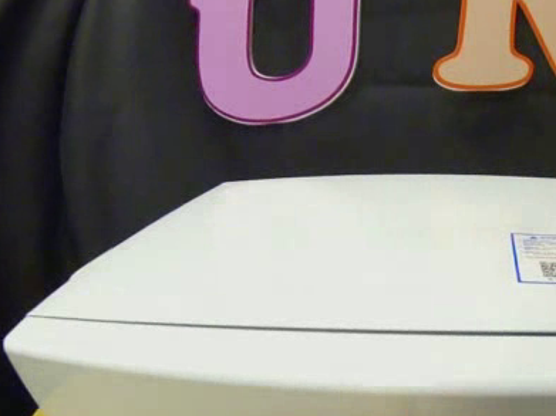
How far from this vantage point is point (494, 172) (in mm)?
485

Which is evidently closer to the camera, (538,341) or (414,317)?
(538,341)

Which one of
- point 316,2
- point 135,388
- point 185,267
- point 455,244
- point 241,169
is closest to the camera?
point 135,388

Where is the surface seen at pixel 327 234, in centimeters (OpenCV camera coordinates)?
(2.7, 1.7, 24.2)

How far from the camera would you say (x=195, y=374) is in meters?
0.15

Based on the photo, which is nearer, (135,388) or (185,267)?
(135,388)

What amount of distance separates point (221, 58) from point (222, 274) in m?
0.53

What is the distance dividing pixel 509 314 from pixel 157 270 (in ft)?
0.60

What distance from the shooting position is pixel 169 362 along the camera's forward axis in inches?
6.30

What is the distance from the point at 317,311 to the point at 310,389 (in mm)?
38

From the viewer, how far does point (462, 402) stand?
0.376 ft

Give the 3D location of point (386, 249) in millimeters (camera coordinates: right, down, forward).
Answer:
(52, 22, 211)

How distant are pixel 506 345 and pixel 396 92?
45.7cm

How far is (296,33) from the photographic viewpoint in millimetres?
584

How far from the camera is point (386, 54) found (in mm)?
522

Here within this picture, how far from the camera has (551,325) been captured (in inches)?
4.86

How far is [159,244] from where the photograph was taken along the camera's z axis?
0.933 feet
